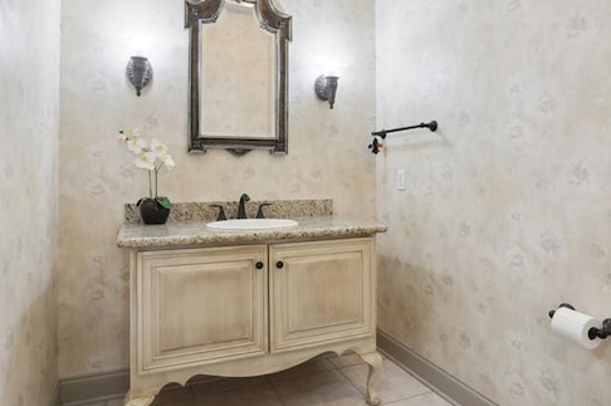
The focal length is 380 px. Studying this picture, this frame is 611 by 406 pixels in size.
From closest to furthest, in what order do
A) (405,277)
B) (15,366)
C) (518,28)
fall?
(15,366) → (518,28) → (405,277)

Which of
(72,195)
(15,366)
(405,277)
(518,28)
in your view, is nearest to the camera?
(15,366)

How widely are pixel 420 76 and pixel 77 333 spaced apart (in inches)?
89.8

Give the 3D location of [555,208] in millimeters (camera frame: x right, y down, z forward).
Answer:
(936, 17, 1459)

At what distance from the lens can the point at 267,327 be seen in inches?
66.8

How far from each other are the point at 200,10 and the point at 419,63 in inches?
49.3

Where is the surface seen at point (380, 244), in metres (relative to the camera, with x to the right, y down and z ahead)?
(0.49, 0.27, 2.53)

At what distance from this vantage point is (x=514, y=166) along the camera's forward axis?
5.28 ft

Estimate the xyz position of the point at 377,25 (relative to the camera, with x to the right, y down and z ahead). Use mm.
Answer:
(477, -1174, 2491)

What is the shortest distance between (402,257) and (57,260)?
6.12 feet

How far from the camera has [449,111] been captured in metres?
1.95

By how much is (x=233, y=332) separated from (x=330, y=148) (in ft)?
4.16

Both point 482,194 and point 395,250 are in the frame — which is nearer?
point 482,194

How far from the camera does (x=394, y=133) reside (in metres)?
2.38

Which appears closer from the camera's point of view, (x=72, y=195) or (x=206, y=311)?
(x=206, y=311)

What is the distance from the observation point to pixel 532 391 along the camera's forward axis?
61.9 inches

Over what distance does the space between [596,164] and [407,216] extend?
3.46ft

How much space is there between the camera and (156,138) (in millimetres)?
2009

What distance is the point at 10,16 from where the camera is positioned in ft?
3.71

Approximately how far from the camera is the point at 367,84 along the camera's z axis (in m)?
2.51

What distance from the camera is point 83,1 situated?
6.11ft

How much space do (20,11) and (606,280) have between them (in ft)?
7.05

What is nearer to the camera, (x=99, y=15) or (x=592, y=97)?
(x=592, y=97)
